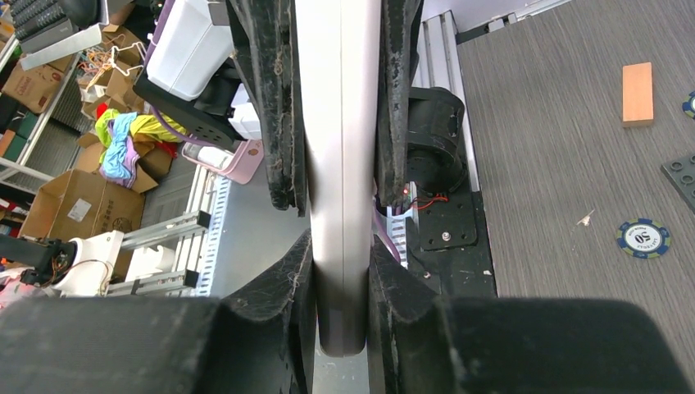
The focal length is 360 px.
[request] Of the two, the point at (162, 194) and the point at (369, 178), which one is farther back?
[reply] point at (162, 194)
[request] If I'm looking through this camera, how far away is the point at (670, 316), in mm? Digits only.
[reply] 310
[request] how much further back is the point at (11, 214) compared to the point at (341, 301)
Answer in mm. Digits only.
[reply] 2583
